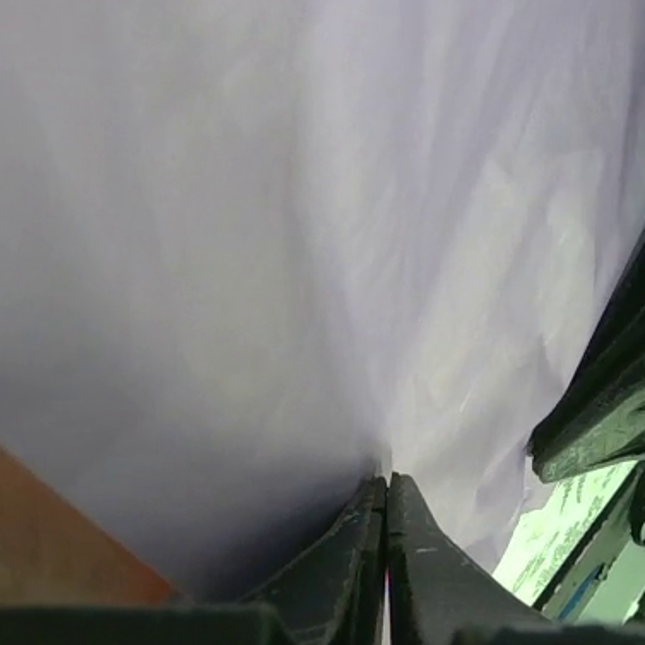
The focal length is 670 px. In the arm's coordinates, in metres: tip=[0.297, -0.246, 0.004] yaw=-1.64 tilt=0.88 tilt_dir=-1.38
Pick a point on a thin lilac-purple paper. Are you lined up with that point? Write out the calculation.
Thin lilac-purple paper: pixel (231, 250)
Where the gripper would land if lowered vertically: (377, 489)
Gap right in the picture ~ -0.029 m
Gap up in the picture ~ 0.067 m
Picture right, in the arm's axes = (cos(yaw), sin(yaw)) = (cos(-1.64), sin(-1.64)) = (-0.069, -0.998)
Picture up, in the arm's axes = (-sin(yaw), cos(yaw)) = (0.998, -0.069)
Move = gap right * picture right + gap up * picture up = -0.029 * (-0.069, -0.998) + 0.067 * (0.998, -0.069) = (0.069, 0.024) m
Goal = tip + move = (0.297, -0.246) + (0.069, 0.024) = (0.366, -0.222) m
Length of the move = sqrt(0.069**2 + 0.024**2) = 0.073 m
Lined up (within 0.02 m)? 0.073 >= 0.02, so no
